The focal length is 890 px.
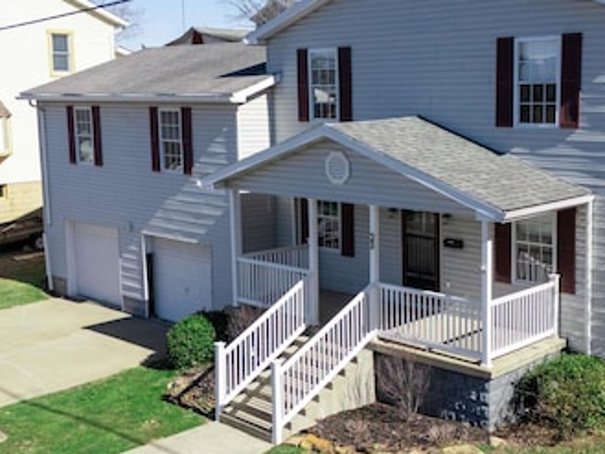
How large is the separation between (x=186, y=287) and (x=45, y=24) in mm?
15466

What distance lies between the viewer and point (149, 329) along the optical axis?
20318mm

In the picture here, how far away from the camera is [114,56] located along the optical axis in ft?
113

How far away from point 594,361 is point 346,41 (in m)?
7.44

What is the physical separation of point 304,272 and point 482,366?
158 inches

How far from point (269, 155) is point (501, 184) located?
13.7 ft

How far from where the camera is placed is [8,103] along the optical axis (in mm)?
31222

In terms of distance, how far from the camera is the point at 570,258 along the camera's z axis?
13550mm

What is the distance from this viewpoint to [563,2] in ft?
43.2

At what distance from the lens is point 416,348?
13.7m

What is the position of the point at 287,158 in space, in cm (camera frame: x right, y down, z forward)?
(-24, -114, 1506)

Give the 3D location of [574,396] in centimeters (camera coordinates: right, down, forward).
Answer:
(392, 245, 1257)

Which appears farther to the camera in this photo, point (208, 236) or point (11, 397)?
point (208, 236)

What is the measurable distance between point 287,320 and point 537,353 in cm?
435

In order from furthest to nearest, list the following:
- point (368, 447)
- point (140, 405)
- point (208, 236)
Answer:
point (208, 236) → point (140, 405) → point (368, 447)

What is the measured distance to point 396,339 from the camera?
13.9 m

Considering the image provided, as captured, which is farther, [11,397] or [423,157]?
[11,397]

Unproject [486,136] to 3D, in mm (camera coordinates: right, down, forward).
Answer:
(3044, -1495, 14523)

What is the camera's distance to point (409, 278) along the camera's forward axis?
16.2 meters

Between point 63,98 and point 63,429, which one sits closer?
point 63,429

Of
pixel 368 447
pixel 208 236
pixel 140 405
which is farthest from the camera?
pixel 208 236

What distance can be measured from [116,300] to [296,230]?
250 inches

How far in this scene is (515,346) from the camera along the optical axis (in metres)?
13.1
